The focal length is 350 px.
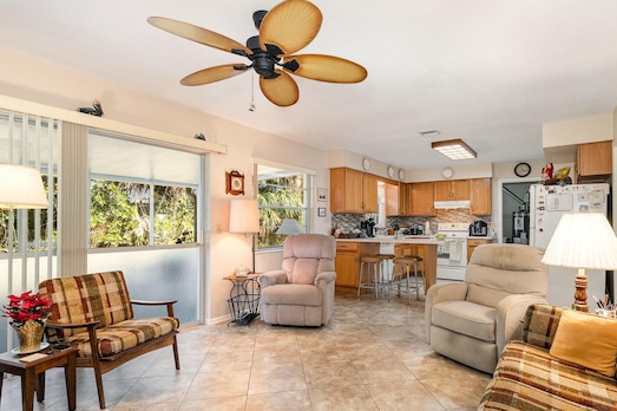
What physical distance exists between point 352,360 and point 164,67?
2.93 metres

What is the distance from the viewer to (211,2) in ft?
6.90

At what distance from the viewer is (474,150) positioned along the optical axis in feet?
19.1

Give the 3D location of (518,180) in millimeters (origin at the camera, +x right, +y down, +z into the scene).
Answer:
(4285, -511, 6796)

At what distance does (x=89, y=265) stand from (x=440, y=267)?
6.00 m

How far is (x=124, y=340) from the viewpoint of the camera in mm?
2374

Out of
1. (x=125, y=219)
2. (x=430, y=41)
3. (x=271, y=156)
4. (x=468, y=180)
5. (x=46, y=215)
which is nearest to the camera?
(x=430, y=41)

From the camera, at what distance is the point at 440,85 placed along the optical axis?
315cm

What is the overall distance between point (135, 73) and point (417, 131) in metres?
3.41

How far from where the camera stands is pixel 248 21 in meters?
2.27

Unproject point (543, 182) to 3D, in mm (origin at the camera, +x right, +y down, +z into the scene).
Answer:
(3293, -319, 4650)

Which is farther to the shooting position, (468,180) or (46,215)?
(468,180)

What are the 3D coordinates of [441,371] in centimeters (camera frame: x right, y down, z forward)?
(107, 132, 265)

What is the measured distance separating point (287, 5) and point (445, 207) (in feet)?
22.7

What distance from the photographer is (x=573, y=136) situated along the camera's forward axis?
4.02 meters

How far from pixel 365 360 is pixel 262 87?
2.32m

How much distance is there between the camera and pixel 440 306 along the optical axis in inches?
116

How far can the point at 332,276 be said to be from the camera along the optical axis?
3.98 meters

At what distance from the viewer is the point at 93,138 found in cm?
340

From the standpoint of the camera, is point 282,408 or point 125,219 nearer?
point 282,408

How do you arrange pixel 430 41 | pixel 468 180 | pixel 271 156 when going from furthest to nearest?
pixel 468 180, pixel 271 156, pixel 430 41

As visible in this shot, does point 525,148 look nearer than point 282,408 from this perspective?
No

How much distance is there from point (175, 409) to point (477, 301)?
8.38ft
